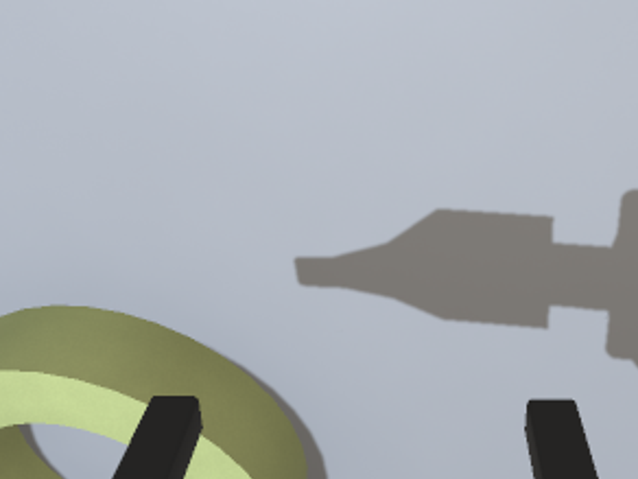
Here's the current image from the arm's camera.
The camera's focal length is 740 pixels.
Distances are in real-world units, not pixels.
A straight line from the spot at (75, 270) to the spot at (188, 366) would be 4 centimeters long.
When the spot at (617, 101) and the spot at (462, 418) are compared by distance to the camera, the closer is the spot at (617, 101).
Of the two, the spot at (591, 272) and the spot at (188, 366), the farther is the spot at (188, 366).
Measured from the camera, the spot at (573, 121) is 14 centimeters away.
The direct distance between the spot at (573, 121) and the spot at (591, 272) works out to 4 centimeters.
